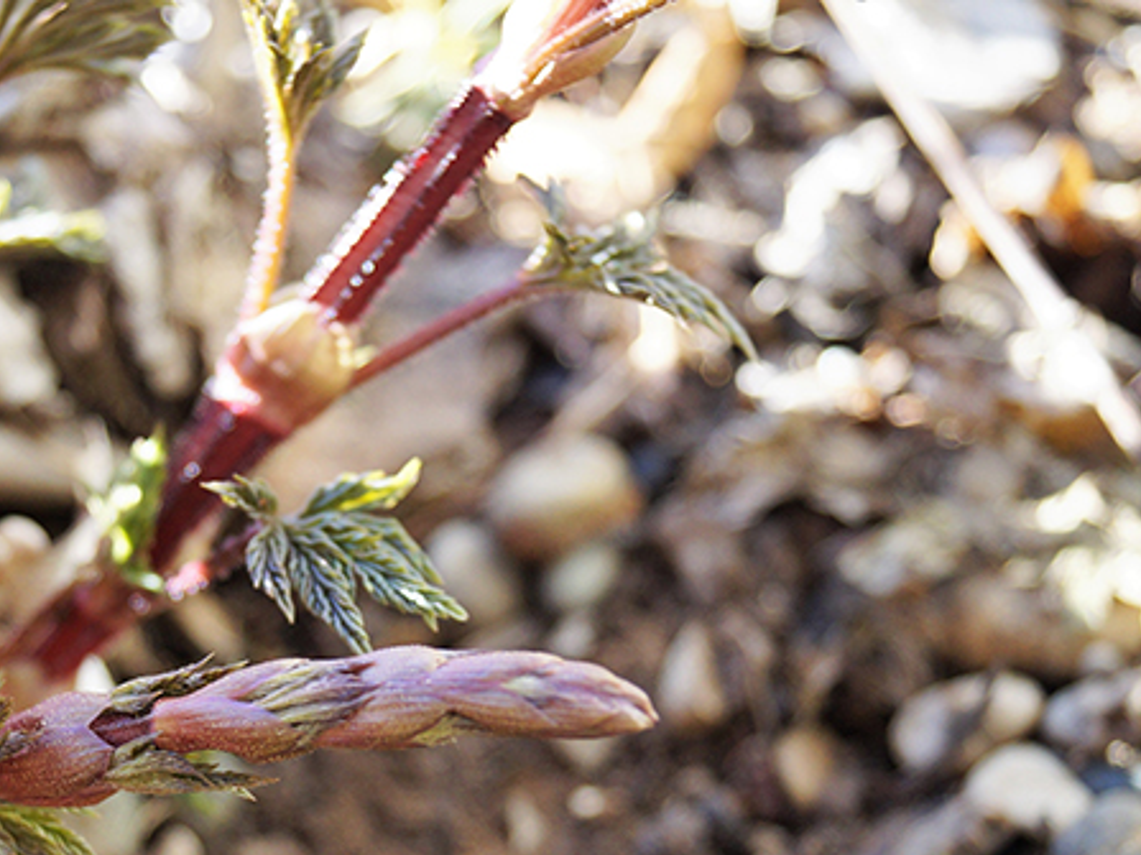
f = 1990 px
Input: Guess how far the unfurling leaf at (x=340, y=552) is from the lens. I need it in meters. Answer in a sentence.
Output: The distance between the lens and the unfurling leaf at (x=340, y=552) is 0.205 m.
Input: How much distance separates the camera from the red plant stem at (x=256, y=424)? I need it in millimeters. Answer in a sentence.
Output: Measured from the camera, the red plant stem at (x=256, y=424) is 223 mm away.
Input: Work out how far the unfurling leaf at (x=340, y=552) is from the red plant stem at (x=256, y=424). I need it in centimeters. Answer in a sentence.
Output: The real-world distance between the unfurling leaf at (x=340, y=552) and the red plant stem at (x=256, y=424) is approximately 2.6 cm.
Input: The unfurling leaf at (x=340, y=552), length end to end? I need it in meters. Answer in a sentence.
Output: The overall length of the unfurling leaf at (x=340, y=552) works out to 0.029 m.
